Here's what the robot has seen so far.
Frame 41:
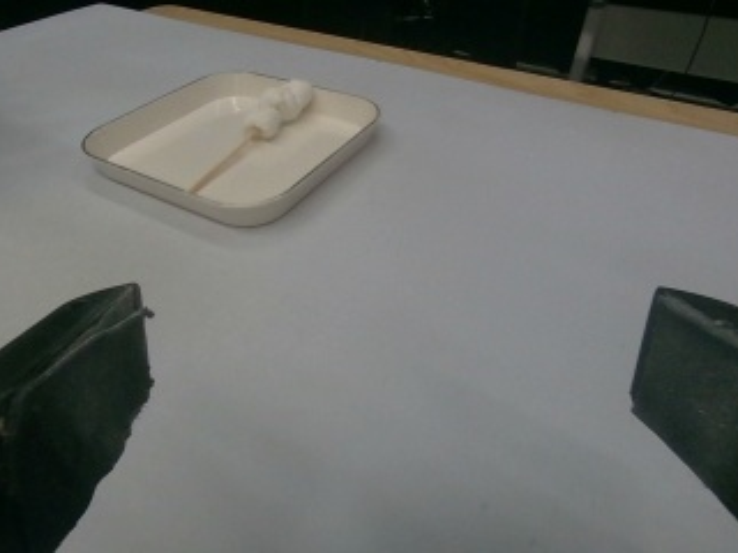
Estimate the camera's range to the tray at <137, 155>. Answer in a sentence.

In this image, the depth of the tray at <137, 155> is roughly 31.6 cm.

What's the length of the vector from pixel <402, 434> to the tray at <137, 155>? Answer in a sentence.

The straight-line distance between pixel <402, 434> and the tray at <137, 155> is 25.2 cm.

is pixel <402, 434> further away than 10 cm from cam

yes

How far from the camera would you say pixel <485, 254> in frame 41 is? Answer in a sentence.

Pixel <485, 254> in frame 41 lies at roughly 25.2 cm from the camera.

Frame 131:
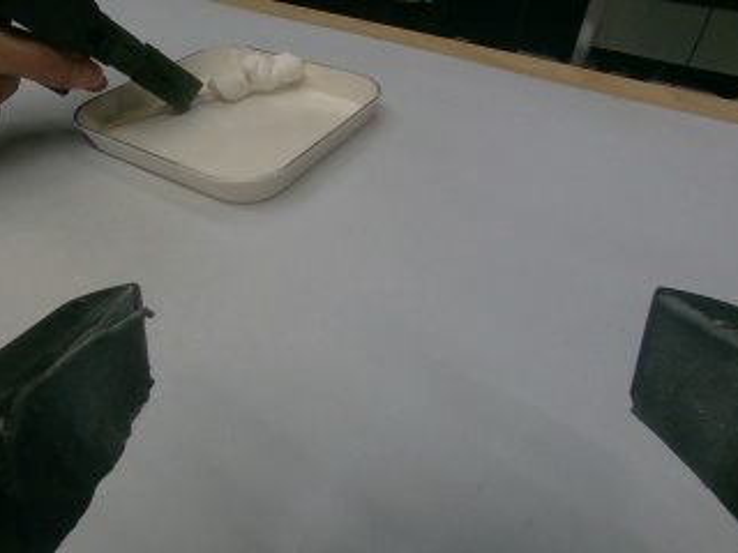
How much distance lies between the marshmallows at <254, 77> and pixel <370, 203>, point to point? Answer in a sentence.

A string stretched from the marshmallows at <254, 77> to pixel <370, 203> would measure 15.9 cm.

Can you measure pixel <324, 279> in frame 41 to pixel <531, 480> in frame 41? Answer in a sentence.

Between pixel <324, 279> in frame 41 and pixel <531, 480> in frame 41, the distance is 12.0 cm.

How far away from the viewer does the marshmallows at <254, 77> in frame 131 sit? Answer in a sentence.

Seen from the camera, the marshmallows at <254, 77> in frame 131 lies at a depth of 35.2 cm.

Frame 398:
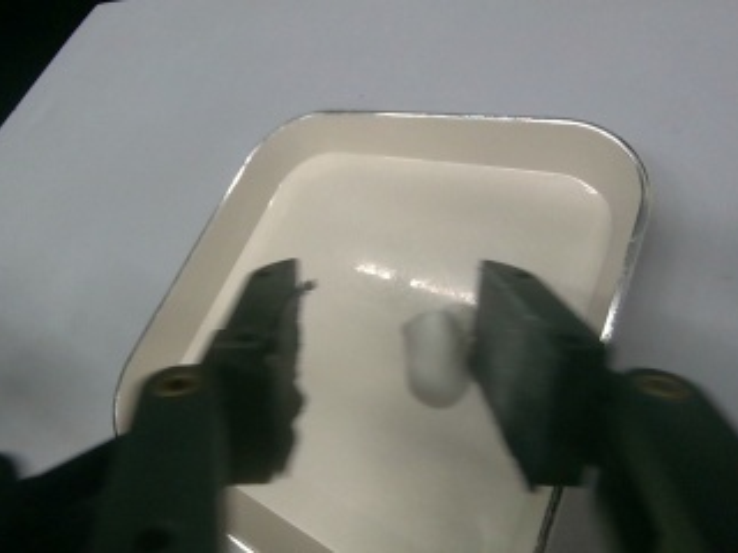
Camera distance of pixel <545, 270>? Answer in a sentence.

From the lens, pixel <545, 270> is about 15.5 cm away.

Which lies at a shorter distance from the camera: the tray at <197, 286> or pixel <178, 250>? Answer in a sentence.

In this photo, of the tray at <197, 286> and pixel <178, 250>, the one closer to the camera is the tray at <197, 286>.

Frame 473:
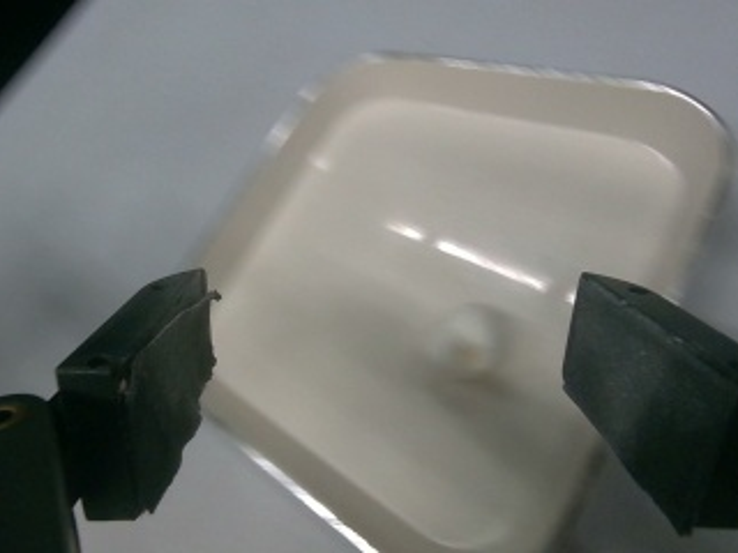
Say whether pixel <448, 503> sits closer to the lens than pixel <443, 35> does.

yes

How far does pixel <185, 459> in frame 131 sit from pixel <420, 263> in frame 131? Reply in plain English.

Straight-line distance, pixel <420, 263> in frame 131 to pixel <185, 459> in frame 131: 12.8 cm.

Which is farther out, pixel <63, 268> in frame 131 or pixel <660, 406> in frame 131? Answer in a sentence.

Given pixel <63, 268> in frame 131 and pixel <660, 406> in frame 131, the farther one from the lens is pixel <63, 268> in frame 131.

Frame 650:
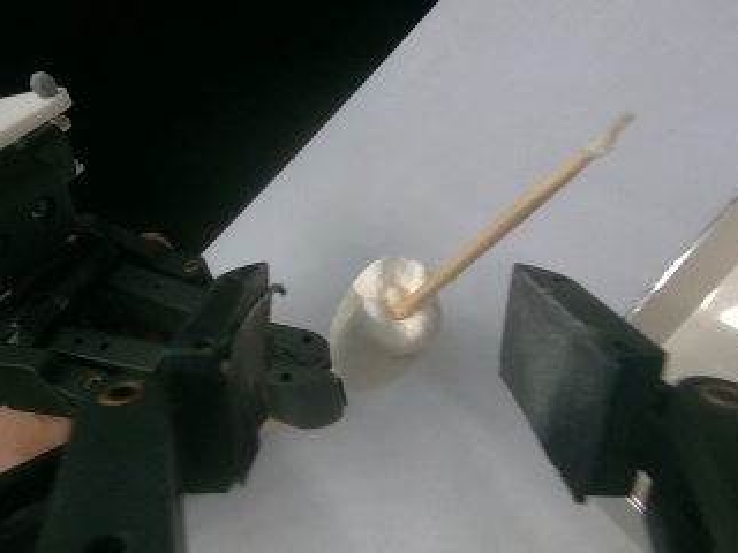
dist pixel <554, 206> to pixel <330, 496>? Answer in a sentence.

The Euclidean distance from pixel <554, 206> to pixel <330, 496> measures 17.6 cm.

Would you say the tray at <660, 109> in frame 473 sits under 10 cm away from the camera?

no

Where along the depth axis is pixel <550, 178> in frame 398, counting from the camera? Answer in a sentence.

Relative to the camera, pixel <550, 178> in frame 398 sits at a depth of 16.8 cm.

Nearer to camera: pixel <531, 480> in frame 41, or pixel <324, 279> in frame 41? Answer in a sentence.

Looking at pixel <531, 480> in frame 41 and pixel <324, 279> in frame 41, the camera sits closer to pixel <531, 480> in frame 41.

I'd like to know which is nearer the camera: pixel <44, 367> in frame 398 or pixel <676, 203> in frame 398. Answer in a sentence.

Of pixel <44, 367> in frame 398 and pixel <676, 203> in frame 398, the lower depth value goes to pixel <676, 203> in frame 398.

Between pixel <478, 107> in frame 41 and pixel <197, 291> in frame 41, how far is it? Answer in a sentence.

From pixel <197, 291> in frame 41 to pixel <478, 107> in frame 41 it is 26.0 cm.

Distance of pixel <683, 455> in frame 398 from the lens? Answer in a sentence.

Pixel <683, 455> in frame 398 lies at roughly 5.9 cm from the camera.

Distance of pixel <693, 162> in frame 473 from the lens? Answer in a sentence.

The range from the camera to pixel <693, 162> in frame 473 is 14.5 cm.

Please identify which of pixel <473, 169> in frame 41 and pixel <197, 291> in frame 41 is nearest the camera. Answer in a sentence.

Of pixel <473, 169> in frame 41 and pixel <197, 291> in frame 41, the shallower in depth is pixel <197, 291> in frame 41.

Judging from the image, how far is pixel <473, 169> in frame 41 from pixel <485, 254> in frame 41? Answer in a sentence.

The estimated distance from pixel <485, 254> in frame 41 to pixel <473, 169> in frame 41 is 8.2 cm.

